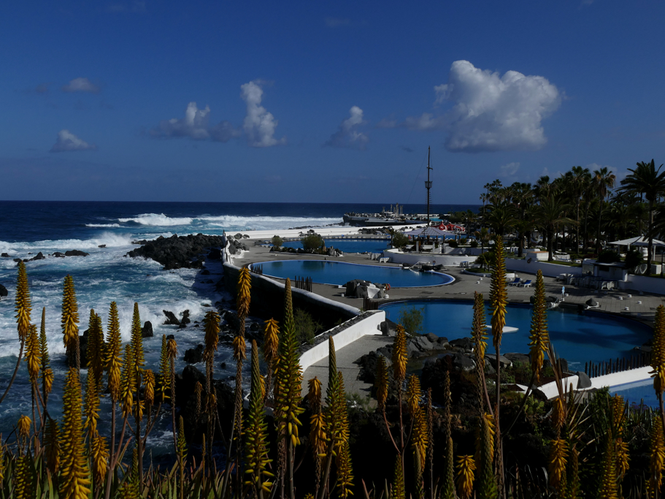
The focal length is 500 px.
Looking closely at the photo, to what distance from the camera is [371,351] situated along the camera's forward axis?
1830 centimetres

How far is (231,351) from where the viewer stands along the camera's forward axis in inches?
981

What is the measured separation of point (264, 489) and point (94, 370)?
151 cm

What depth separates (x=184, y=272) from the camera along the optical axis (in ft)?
168

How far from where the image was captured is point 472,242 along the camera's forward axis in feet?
178

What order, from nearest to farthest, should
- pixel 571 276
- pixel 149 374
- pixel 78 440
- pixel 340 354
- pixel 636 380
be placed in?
1. pixel 78 440
2. pixel 149 374
3. pixel 636 380
4. pixel 340 354
5. pixel 571 276

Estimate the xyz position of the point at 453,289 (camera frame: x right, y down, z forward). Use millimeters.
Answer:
(7981, 2656, 33567)

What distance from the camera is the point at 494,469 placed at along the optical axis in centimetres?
426

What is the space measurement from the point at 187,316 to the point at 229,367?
9.64 meters

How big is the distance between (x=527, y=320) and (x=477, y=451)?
81.6ft

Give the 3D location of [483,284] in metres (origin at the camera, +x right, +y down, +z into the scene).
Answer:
(10.54, 2.46, 35.61)

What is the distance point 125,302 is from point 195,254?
28479 mm

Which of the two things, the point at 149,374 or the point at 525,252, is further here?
the point at 525,252

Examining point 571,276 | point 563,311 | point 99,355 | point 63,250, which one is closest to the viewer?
point 99,355

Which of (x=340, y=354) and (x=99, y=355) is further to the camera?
(x=340, y=354)

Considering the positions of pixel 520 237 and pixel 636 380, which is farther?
pixel 520 237

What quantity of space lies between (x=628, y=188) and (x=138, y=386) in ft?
131

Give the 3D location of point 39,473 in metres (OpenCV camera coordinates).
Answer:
(-2.29, 1.76, 3.89)

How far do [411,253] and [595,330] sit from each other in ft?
86.4

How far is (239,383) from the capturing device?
10.2ft

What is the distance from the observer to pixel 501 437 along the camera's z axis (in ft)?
11.9

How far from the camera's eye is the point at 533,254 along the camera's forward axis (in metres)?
46.7

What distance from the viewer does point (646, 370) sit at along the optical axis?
1602 centimetres
